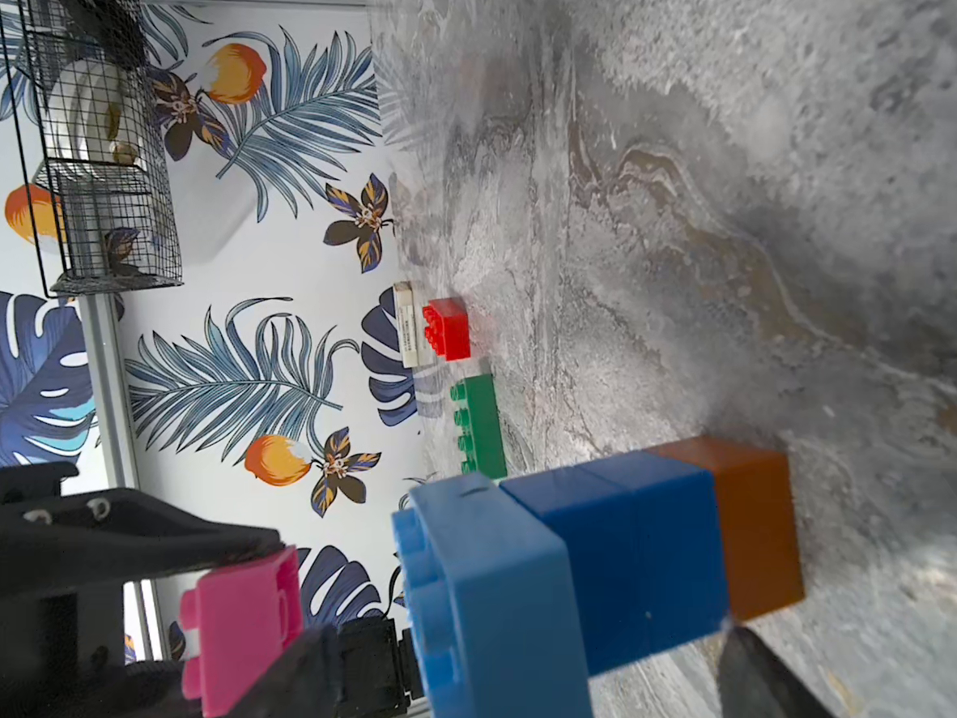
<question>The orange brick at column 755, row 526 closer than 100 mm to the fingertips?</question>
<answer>Yes</answer>
